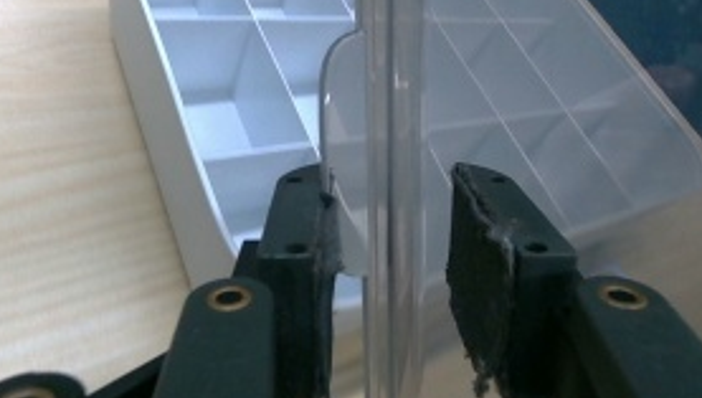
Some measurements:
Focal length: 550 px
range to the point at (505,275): 77 mm.
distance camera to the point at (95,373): 217 mm.
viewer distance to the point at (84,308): 228 mm.
